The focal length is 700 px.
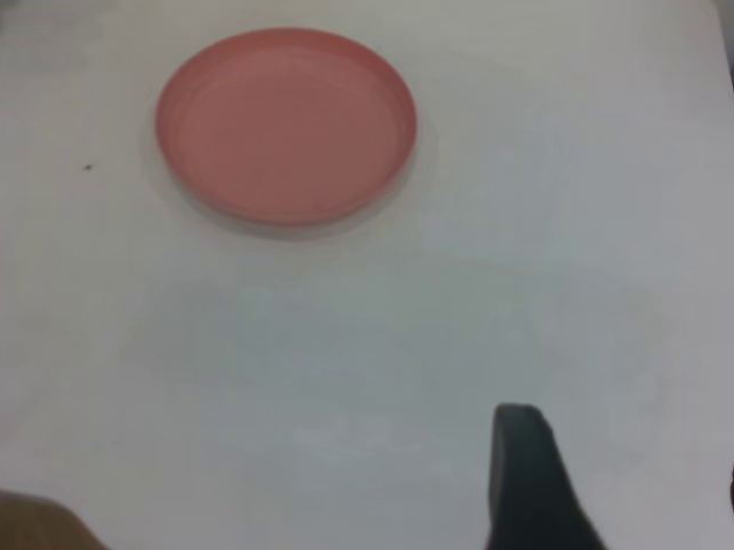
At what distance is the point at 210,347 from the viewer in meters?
0.470

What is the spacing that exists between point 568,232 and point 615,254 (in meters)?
0.037

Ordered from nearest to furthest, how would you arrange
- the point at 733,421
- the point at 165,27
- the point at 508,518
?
the point at 508,518 < the point at 733,421 < the point at 165,27

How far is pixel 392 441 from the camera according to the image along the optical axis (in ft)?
1.445

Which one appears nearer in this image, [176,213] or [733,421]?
[733,421]

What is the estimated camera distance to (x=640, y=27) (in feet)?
2.146

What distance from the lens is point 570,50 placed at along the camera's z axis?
24.96 inches

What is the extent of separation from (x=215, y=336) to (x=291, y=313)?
0.176ft

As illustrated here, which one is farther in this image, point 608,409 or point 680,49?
point 680,49

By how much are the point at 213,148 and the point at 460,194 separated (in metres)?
0.196

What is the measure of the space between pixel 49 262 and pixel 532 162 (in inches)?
14.62

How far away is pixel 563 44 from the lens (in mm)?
637

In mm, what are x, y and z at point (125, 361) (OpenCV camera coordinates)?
(-159, 57, 462)

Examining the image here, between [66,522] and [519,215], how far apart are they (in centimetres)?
37.0

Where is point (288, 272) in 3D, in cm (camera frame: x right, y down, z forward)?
(-5.6, -0.2, 50.3)

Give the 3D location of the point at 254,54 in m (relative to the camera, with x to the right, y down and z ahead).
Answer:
(-0.095, -0.188, 0.602)

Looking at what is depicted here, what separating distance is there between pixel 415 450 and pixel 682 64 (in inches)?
16.98

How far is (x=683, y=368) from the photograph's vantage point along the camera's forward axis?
0.475 meters

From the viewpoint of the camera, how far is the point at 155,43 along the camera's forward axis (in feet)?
2.028

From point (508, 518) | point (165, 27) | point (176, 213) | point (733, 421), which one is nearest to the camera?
point (508, 518)

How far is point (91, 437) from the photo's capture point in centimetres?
43.5

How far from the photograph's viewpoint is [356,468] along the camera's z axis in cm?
43.1

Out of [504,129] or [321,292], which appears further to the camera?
[504,129]
